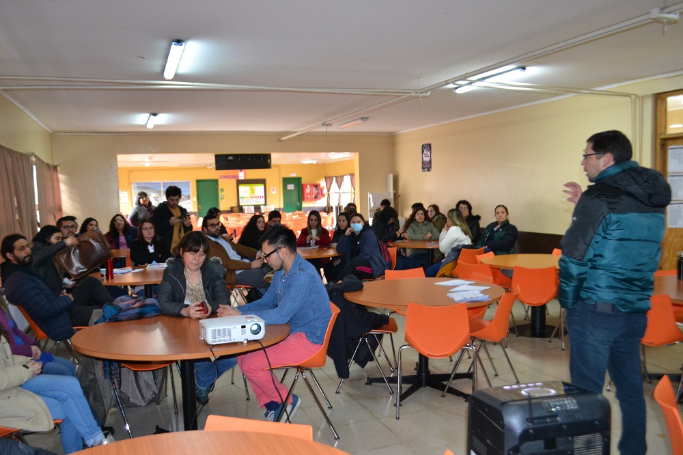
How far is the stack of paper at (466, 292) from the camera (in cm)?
387.5
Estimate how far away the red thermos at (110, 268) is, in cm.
532.2
